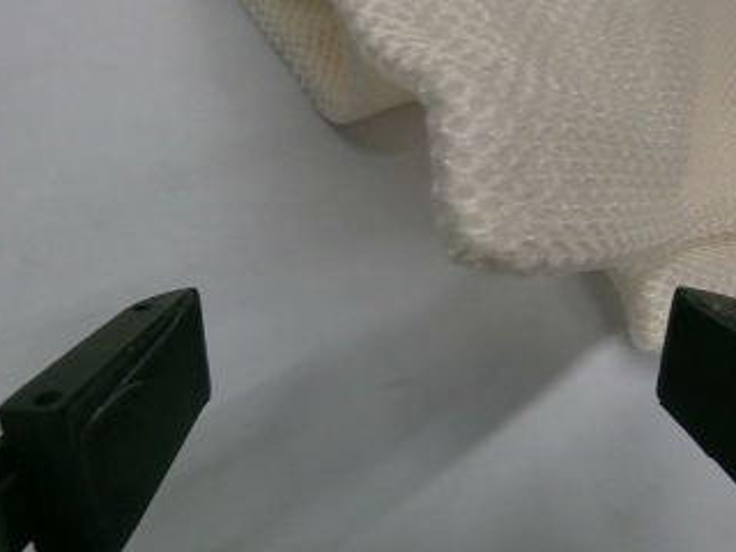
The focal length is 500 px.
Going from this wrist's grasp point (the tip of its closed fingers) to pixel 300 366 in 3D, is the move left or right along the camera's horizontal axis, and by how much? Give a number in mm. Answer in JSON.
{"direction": "left", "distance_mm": 32}

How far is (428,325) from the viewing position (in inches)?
5.97

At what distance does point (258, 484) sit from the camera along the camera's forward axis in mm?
127

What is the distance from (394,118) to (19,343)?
0.444 feet

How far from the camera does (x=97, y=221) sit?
0.492ft

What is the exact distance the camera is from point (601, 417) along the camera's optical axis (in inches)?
5.77

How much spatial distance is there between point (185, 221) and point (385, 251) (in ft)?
0.20

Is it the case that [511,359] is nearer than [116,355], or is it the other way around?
[116,355]

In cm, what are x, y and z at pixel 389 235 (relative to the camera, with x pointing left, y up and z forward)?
(-0.7, 1.3, 16.2)

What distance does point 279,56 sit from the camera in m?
0.19

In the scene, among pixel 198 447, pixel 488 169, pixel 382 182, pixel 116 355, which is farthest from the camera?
pixel 382 182

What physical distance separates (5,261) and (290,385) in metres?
0.09

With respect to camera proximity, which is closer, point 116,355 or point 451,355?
point 116,355

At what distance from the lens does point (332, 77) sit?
172 mm

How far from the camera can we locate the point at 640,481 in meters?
0.14

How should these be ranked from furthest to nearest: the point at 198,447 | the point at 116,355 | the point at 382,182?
the point at 382,182
the point at 198,447
the point at 116,355

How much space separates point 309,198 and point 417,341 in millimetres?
58

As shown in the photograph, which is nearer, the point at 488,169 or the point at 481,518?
the point at 488,169

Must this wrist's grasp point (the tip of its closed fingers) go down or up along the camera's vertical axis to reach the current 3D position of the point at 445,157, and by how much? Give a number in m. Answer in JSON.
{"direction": "up", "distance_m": 0.031}

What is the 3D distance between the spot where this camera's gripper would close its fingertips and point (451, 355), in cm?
4.0

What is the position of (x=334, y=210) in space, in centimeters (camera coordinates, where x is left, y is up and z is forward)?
(1.1, 2.1, 16.3)

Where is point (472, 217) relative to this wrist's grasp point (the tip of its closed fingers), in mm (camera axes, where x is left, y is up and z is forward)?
(-7, 19, -17)

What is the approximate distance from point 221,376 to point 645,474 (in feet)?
0.41

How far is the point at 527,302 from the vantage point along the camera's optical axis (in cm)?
15.9

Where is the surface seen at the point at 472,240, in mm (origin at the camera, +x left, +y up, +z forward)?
(-20, 7, 96)

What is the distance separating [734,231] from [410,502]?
0.440 ft

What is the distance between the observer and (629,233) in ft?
0.38
